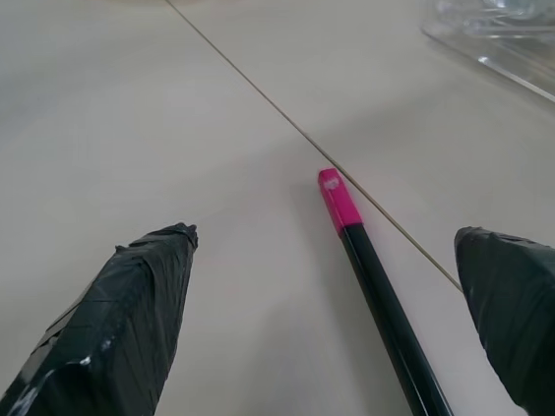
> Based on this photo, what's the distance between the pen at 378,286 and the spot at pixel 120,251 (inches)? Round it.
Around 4 inches, point to point.
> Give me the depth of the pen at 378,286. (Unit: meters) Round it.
Depth: 0.14 meters.
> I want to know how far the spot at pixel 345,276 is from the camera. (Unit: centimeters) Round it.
The depth is 15 centimeters.
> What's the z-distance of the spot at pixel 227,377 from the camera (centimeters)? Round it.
Roughly 12 centimeters.
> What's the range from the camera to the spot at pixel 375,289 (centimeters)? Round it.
I'd say 14 centimeters.
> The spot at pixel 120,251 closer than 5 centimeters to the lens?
Nope.
